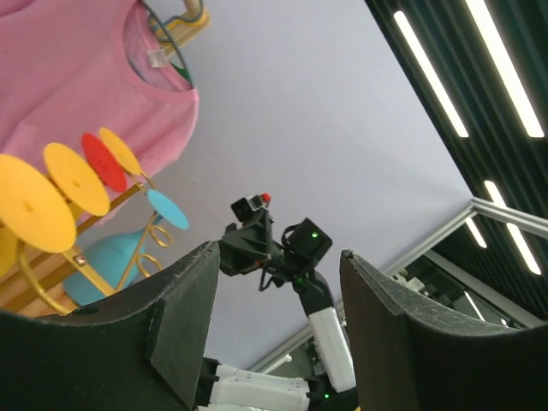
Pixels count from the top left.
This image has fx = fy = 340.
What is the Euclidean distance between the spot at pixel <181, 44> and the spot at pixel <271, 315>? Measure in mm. 751mm
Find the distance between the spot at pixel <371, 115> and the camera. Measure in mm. 886mm
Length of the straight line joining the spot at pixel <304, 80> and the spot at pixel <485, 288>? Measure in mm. 4327mm
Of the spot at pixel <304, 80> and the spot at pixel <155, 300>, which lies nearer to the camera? the spot at pixel <155, 300>
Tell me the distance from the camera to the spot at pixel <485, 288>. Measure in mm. 4110mm
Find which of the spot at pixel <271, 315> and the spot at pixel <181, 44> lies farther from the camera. the spot at pixel <271, 315>
